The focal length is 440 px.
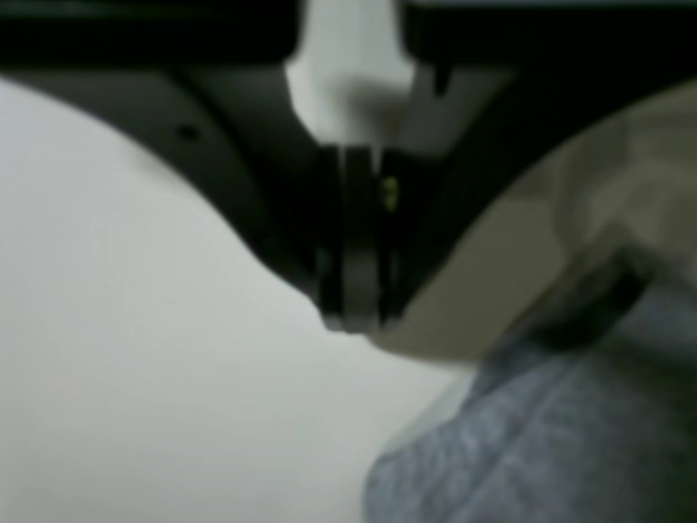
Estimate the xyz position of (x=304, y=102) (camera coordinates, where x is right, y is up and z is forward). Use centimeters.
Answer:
(-1.2, 4.3, 12.1)

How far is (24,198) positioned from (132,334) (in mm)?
37

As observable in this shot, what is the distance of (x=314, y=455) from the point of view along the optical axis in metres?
0.112

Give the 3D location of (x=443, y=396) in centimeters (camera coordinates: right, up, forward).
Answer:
(2.6, -3.7, 12.3)

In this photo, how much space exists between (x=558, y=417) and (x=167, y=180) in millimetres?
123

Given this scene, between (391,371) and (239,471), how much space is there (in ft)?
0.145

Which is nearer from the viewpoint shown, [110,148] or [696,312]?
[110,148]

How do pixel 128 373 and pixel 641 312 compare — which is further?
pixel 641 312

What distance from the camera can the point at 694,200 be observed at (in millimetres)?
152

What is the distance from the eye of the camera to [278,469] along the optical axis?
4.31 inches

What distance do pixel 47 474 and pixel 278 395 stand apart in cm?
5.0

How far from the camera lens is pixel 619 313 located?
0.140 metres

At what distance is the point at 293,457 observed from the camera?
0.111 meters

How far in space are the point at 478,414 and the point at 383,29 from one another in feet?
0.370

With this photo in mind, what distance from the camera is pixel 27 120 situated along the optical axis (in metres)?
0.101

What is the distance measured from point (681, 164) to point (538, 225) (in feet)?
0.198

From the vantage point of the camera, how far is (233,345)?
0.354 feet

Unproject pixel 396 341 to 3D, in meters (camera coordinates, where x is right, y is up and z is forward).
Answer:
(0.013, -0.022, 0.121)

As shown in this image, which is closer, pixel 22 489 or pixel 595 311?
pixel 22 489

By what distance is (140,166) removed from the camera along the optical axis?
107 millimetres

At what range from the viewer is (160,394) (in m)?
0.103
